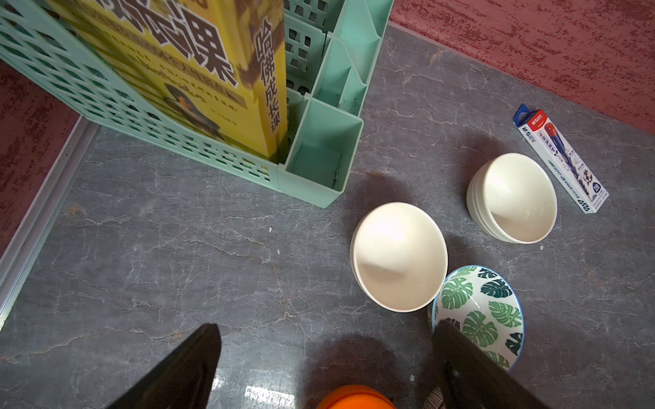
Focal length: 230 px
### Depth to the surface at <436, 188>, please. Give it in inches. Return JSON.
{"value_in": 14.0}

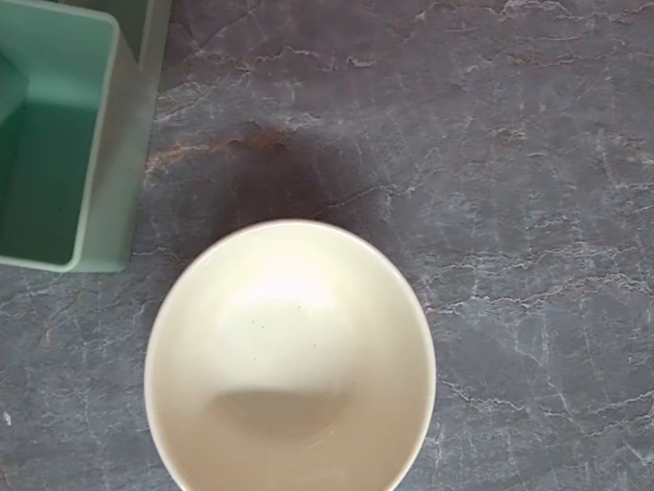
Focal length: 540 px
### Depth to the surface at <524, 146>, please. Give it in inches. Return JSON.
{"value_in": 11.9}

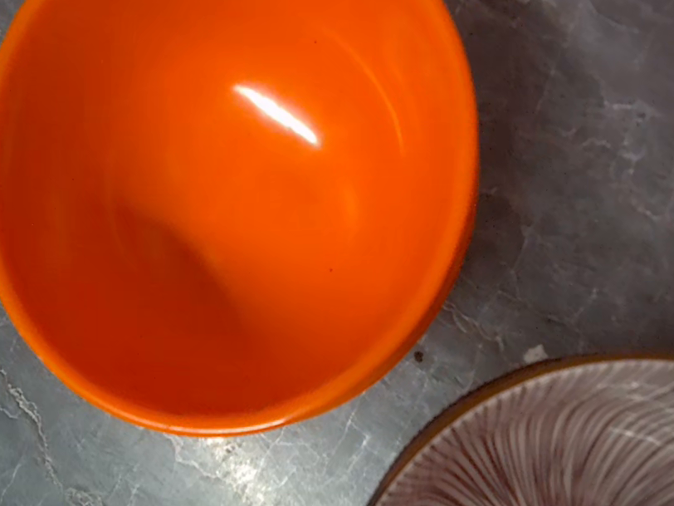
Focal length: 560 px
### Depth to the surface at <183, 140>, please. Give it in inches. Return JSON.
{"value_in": 6.3}

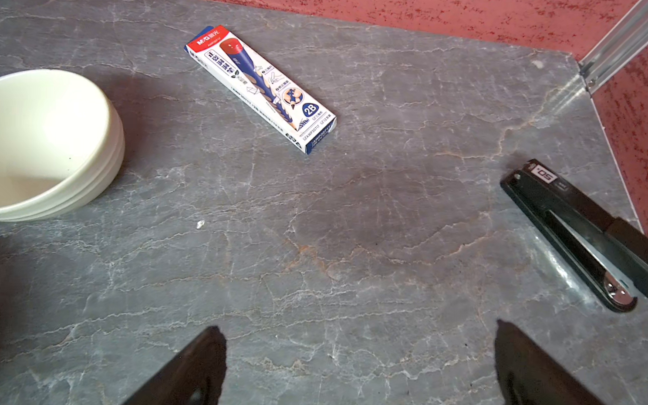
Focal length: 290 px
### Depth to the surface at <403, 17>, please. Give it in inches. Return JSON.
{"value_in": 15.2}

